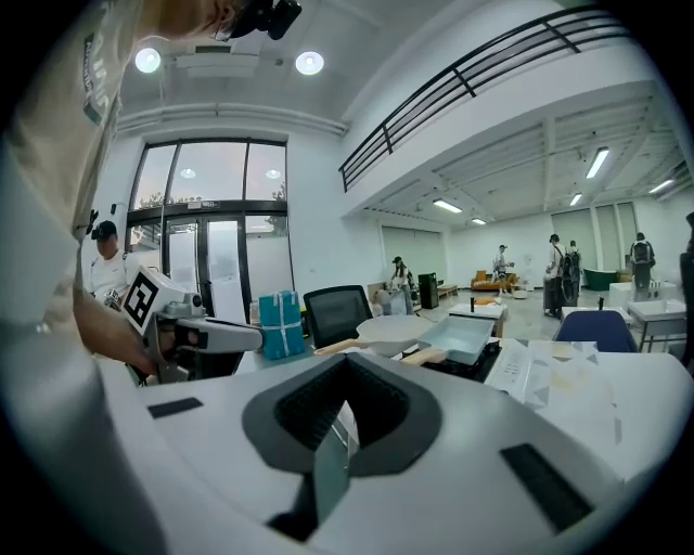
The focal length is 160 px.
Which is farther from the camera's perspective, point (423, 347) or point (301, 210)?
point (301, 210)

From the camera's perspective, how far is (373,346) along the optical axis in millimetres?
514

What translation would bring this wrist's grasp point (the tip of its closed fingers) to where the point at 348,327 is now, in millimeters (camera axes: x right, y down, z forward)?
(21, 343, 1003)

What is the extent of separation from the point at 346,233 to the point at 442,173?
231.7cm

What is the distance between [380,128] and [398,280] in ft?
10.694

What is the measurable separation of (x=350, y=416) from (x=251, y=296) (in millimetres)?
3176

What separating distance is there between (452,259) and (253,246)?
660.0cm

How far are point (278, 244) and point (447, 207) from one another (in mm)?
3683

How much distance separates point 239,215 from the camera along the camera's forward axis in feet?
9.279

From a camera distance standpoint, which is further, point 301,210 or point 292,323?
point 301,210

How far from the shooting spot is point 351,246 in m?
3.773

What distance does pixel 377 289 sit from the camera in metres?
4.055

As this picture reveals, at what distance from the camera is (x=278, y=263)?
318.5cm

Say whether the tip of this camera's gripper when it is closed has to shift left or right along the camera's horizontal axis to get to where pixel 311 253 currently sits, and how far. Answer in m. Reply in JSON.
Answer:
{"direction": "left", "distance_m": 0.720}

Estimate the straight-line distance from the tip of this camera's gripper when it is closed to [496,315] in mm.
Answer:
1945

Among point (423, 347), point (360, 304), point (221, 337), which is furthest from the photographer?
point (360, 304)

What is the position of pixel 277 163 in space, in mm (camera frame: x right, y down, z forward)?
(-1604, -2507, 3192)

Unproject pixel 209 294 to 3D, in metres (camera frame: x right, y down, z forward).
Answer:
(-2.544, 0.423, 2.501)

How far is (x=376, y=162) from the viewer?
2631 millimetres

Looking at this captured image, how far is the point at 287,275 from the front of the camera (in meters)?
3.264

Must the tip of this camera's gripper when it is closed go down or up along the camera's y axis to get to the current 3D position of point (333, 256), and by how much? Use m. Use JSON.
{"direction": "up", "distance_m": 0.390}

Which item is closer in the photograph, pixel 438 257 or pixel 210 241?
pixel 210 241

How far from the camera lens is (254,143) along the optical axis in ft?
9.611

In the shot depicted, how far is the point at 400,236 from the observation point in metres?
4.591

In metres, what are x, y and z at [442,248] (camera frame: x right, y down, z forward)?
(3.630, -0.863, 5.599)

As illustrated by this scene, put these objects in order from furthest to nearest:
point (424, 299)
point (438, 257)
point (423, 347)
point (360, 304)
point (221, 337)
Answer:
1. point (438, 257)
2. point (424, 299)
3. point (360, 304)
4. point (423, 347)
5. point (221, 337)

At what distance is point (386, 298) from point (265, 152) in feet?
14.606
